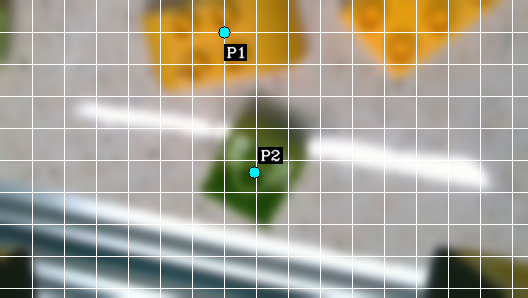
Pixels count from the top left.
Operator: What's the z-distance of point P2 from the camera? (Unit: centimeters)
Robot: Around 20.6 cm.
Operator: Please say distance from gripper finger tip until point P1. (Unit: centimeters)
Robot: 11.4 cm in a straight line.
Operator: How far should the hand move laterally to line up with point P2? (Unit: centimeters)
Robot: Something like 1.1 cm right.
